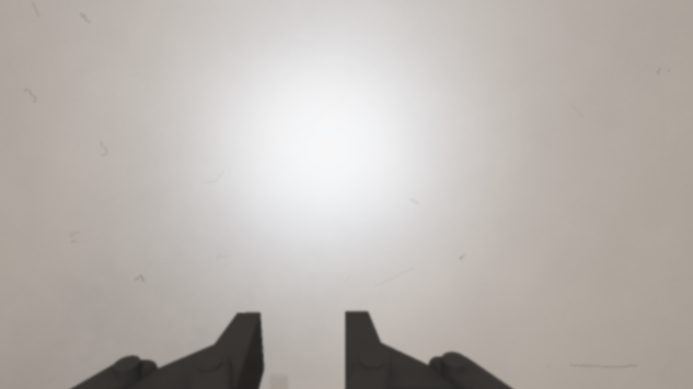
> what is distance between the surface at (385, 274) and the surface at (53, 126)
10.8 cm
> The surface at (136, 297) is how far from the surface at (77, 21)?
8.3 cm
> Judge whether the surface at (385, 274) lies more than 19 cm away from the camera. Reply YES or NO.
NO
